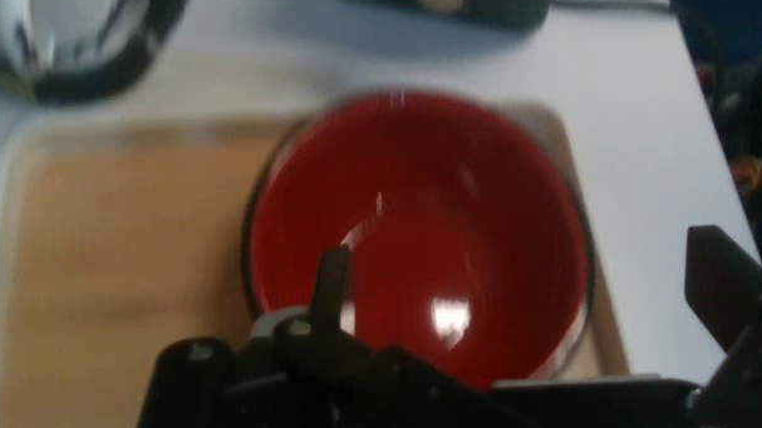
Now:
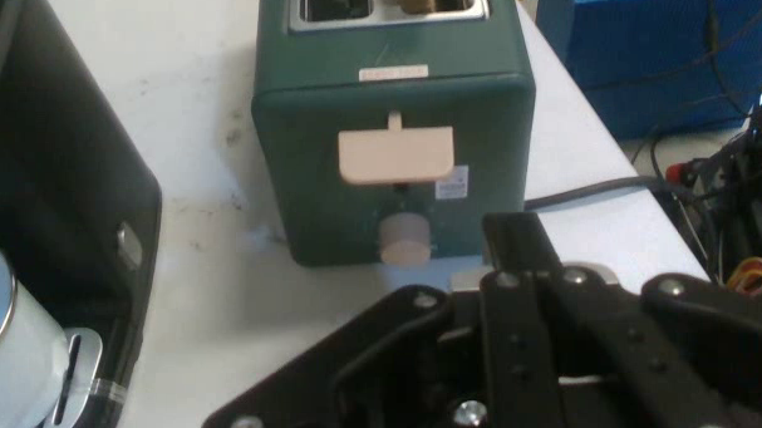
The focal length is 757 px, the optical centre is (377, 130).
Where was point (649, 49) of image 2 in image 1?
out of view
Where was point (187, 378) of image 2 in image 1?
[216, 52]
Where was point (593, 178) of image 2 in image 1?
out of view
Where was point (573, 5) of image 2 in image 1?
out of view
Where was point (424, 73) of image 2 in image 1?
out of view
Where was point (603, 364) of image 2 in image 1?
on the gripper
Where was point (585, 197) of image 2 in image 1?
[617, 9]
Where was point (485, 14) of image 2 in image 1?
out of view
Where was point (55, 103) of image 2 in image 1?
out of view
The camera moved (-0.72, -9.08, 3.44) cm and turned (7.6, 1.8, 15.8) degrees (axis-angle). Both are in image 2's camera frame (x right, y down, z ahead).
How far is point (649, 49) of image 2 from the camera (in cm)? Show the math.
Same point in image 1: out of view, so can't triangulate
Estimated depth ~ 100.5 cm
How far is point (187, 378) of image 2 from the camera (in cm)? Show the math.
Same point in image 1: (216, 52)
Lens distortion: small
Without the rotation = (216, 52) rotated by (-7.6, -1.8, -15.8) degrees = (190, 202)
Parallax in y = 202 - 378 = -176 px
Pixels from centre = 202 - 130 = 72 px
Depth = (focal length * move down - pixels from centre * move ahead) / parallax = (757 * (-9.08) - 72 * 3.44) / (-176) = (-6873.56 - 247.68) / (-176) = -7121.24 / (-176) = 40.5 cm
